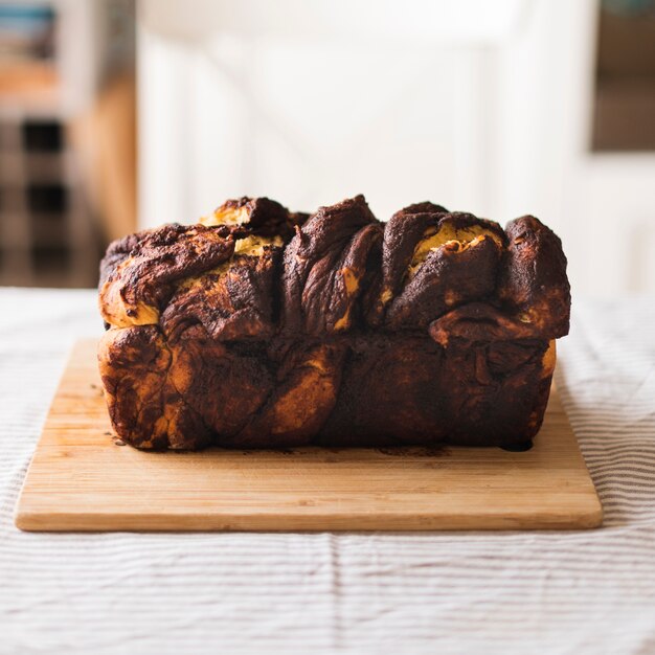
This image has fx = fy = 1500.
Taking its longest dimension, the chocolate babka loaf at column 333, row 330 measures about 24.5 centimeters.
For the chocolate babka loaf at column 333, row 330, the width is 12.4 centimeters.
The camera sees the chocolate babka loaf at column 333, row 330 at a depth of 77.7 centimeters.
